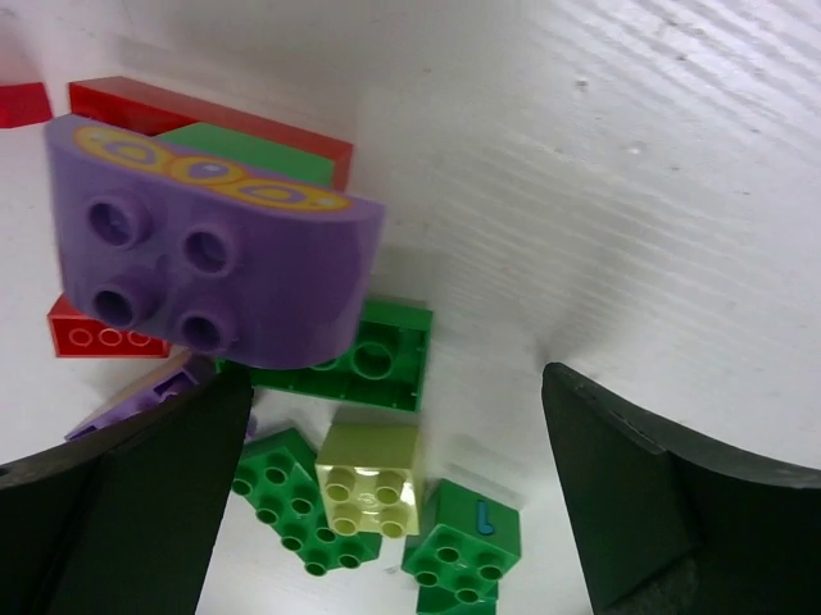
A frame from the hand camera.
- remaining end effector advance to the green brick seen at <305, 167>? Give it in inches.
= 0.4
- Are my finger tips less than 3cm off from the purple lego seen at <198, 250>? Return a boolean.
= False
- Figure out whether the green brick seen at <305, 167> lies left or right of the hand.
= left
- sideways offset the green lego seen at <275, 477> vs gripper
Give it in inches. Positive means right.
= -1.7
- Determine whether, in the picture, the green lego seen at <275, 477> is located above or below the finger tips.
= Below
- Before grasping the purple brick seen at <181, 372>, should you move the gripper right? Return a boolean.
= False
